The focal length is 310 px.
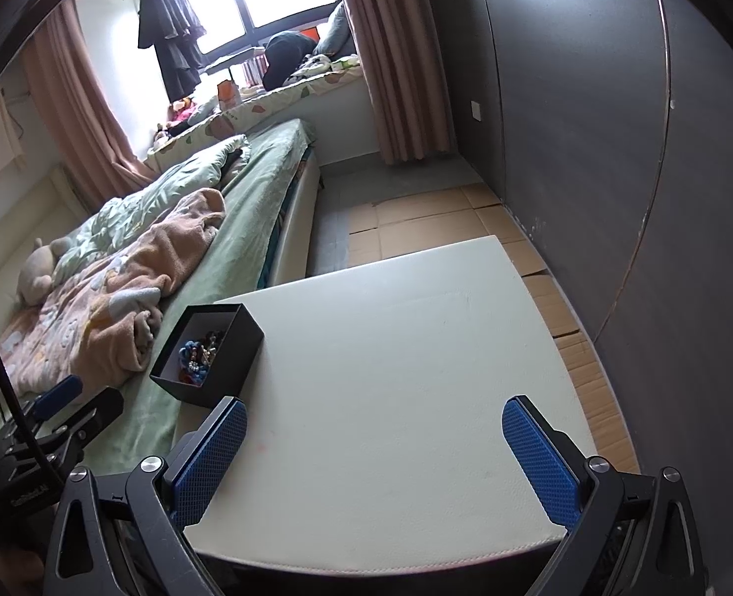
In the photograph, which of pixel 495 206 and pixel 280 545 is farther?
pixel 495 206

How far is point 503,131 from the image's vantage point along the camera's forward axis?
95.1 cm

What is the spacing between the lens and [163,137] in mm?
1628

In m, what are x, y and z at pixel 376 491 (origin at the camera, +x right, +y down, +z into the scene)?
(0.007, 0.160, 0.218)

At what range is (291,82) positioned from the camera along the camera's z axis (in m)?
1.46

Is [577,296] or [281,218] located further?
[281,218]

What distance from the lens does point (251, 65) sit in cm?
176.5

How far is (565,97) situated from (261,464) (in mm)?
914

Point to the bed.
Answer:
(250, 209)

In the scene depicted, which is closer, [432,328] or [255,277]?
[432,328]

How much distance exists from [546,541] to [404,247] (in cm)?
107.3

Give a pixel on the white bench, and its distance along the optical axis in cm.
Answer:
(418, 368), 29.2 cm

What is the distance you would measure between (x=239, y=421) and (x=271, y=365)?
0.842ft

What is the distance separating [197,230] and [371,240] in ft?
2.50

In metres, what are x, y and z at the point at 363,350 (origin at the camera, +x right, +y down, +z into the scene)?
(-0.003, 0.056, 0.324)

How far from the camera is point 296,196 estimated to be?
3.594 feet

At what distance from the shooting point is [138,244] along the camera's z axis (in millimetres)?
545

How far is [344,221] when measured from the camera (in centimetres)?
139.0

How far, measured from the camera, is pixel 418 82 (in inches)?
51.11
